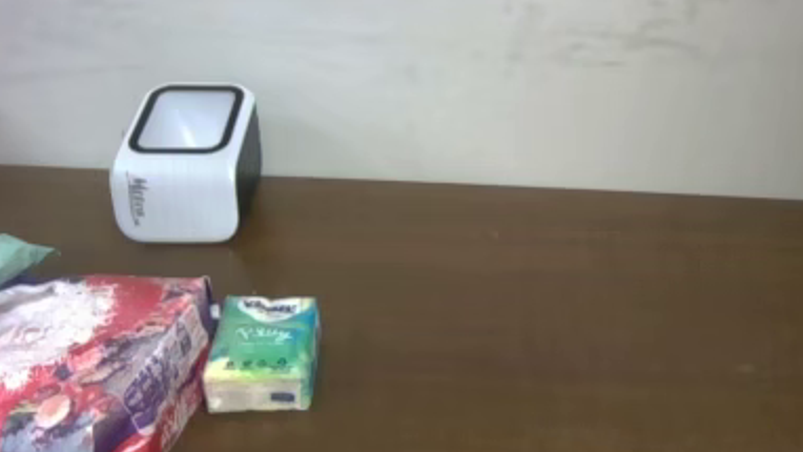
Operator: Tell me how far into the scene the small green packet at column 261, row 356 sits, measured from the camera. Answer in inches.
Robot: Approximately 13.9 inches.
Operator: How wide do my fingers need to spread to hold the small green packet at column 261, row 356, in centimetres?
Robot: About 5.2 centimetres.
